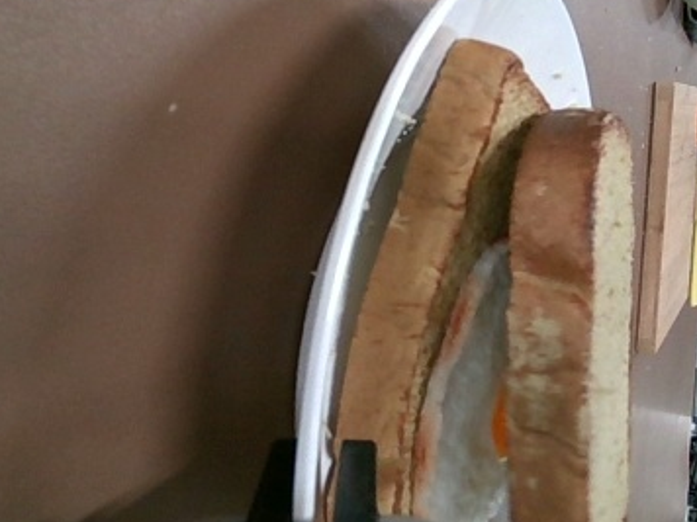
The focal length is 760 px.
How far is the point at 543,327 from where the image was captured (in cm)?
16.1

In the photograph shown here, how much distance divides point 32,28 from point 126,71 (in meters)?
0.019

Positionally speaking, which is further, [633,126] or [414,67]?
[633,126]

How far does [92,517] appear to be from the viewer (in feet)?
0.450

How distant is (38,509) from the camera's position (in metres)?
0.126

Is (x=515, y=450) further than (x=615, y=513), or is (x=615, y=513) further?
(x=615, y=513)

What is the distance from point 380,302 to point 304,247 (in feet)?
0.079

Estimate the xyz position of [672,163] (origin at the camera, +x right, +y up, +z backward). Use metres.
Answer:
(0.285, 0.086, -0.652)

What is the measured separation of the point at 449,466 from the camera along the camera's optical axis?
0.190 meters

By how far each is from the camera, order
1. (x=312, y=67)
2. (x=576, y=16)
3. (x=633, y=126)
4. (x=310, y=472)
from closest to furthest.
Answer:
1. (x=310, y=472)
2. (x=312, y=67)
3. (x=576, y=16)
4. (x=633, y=126)

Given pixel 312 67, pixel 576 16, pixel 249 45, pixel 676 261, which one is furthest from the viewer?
pixel 676 261

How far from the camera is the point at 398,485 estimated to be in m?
0.177

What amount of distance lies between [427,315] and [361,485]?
4.4cm

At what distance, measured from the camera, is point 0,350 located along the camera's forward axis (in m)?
0.116

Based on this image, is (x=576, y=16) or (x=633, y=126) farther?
(x=633, y=126)

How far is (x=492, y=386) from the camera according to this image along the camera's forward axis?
0.630ft

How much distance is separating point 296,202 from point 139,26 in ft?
0.199

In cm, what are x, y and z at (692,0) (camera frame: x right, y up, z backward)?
(30.2, 22.8, -63.7)

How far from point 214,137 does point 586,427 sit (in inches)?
3.83

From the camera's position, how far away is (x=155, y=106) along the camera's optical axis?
136 mm

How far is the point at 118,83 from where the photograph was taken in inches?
5.05

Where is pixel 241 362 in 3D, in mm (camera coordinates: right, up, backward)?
(-23, -22, -169)

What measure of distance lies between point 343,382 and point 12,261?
0.083 meters
